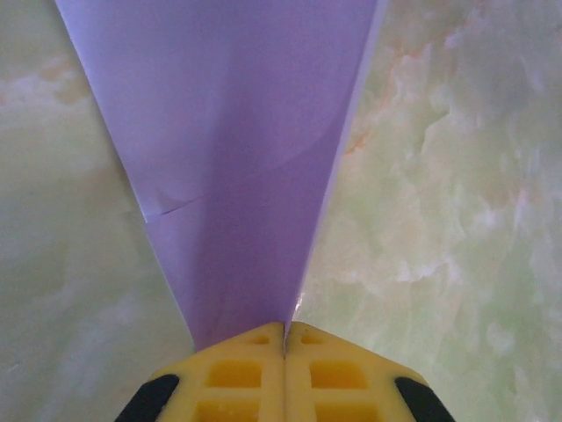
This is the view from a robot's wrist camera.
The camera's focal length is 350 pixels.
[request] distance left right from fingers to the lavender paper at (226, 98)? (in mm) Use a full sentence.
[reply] The lateral move that lines the hand up with the lavender paper is 16mm left.
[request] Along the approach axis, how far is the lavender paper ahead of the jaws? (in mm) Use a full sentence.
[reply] The fingertips would draw even with the lavender paper after a forward move of 26mm.
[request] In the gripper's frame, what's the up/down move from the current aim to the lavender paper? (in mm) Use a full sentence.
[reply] The vertical component of the lavender paper's offset from the gripper axis, in the wrist image, is 54mm up.
